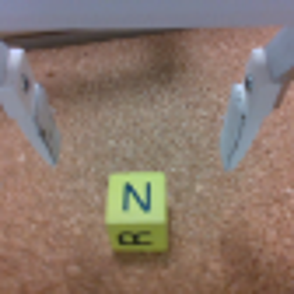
What's the camera depth reading for the yellow block at <138, 211>? Report lengths in inches. A rough figure will do. 8 in
The yellow block at <138, 211> less wide than 0.54 in? Reply YES or NO. NO
